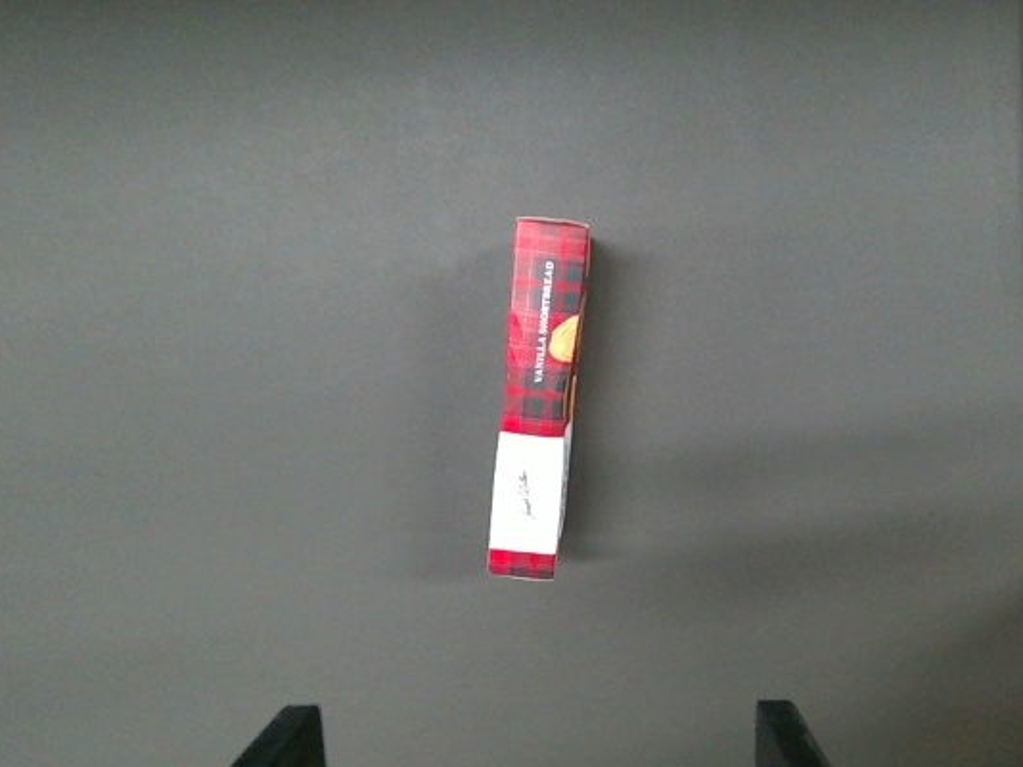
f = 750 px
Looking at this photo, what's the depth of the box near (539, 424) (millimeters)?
436 mm
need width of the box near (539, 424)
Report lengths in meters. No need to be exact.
0.04 m
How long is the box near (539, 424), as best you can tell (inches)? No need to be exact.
8 in
